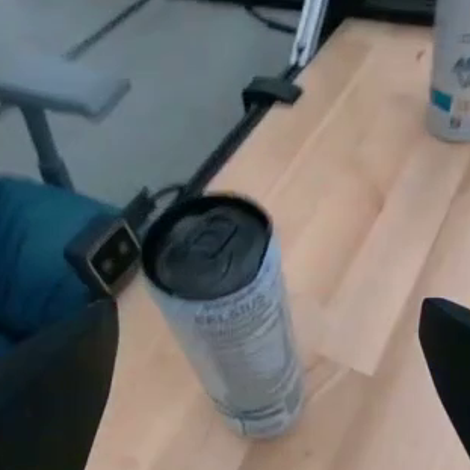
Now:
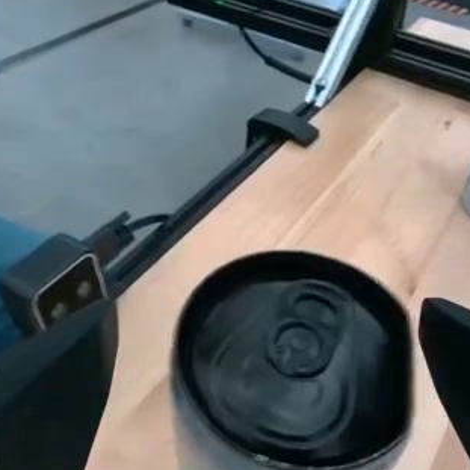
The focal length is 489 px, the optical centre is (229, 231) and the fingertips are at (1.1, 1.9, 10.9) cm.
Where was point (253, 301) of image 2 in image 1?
[184, 226]
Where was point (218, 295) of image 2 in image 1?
[166, 230]
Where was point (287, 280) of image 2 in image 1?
[208, 210]
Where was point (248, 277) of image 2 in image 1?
[185, 213]
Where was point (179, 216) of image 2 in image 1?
[191, 184]
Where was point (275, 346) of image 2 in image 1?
[196, 246]
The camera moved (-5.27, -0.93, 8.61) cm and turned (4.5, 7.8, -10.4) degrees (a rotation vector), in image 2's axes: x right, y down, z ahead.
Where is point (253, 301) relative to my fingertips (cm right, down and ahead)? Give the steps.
Match in image 1: (184, 226)
Lens distortion: small
Corrected for the turn = (184, 226) rotated by (-4.5, -7.8, 10.4) degrees = (114, 250)
Parallax in x = 114 − 253 = -139 px
Pixels from centre = 114 − 229 = -115 px
Depth = (focal length × move right − pixels from centre × move ahead) ÷ parallax = (489 × (-5.27) − (-115) × 8.61) ÷ (-139) = (-2577.03 − (-990.15)) ÷ (-139) = -1586.88 ÷ (-139) = 11.4 cm
Right of the camera = (x − centre x) × depth ÷ focal length = (253 − 229) × 11.4 ÷ 489 = 0.6 cm
Down from the camera = (y − centre y) × depth ÷ focal length = (301 − 231) × 11.4 ÷ 489 = 1.6 cm
Offset = (right, down, depth) − fingertips = (0.6, 1.6, 11.4) − (1.1, 1.9, 10.9) = (-0.5, -0.3, 0.5) cm
Would the fingertips close on that exact spot? maybe
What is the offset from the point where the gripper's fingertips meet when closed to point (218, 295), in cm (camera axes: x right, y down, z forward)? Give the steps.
Match in image 1: (166, 230)
Lens distortion: small
Corrected for the turn = (166, 230) rotated by (-4.5, -7.8, 10.4) degrees = (95, 251)
Parallax in x = 95 − 218 = -123 px
Pixels from centre = 95 − 229 = -134 px
Depth = (focal length × move right − pixels from centre × move ahead) ÷ parallax = (489 × (-5.27) − (-134) × 8.61) ÷ (-123) = (-2577.03 − (-1153.74)) ÷ (-123) = -1423.29 ÷ (-123) = 11.6 cm
Right of the camera = (x − centre x) × depth ÷ focal length = (218 − 229) × 11.6 ÷ 489 = -0.3 cm
Down from the camera = (y − centre y) × depth ÷ focal length = (295 − 231) × 11.6 ÷ 489 = 1.5 cm
Offset = (right, down, depth) − fingertips = (-0.3, 1.5, 11.6) − (1.1, 1.9, 10.9) = (-1.4, -0.4, 0.7) cm
Would the fingertips close on that exact spot? maybe
